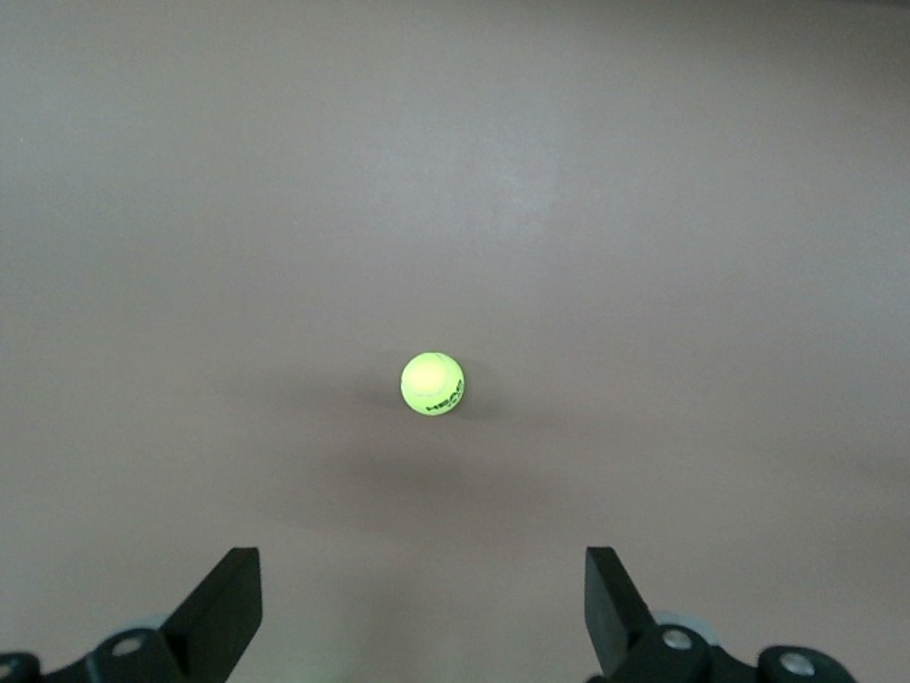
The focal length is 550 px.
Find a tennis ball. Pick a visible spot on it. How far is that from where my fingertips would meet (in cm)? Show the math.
Where the fingertips would meet: at (424, 556), depth ≈ 16.4 cm
Tennis ball: at (432, 384), depth ≈ 56.2 cm
Forward = object depth - fingertip depth = 56.2 - 16.4 = 39.8 cm
Right of the fingertips ≈ -1.6 cm
Down from the fingertips ≈ -2.4 cm
Straight-line distance = sqrt(forward^2 + right^2 + down^2) = sqrt(39.8^2 + (-1.6)^2 + (-2.4)^2) = 39.9 cm
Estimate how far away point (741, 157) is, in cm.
56.9
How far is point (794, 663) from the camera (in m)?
0.094
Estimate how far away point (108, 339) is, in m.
0.617
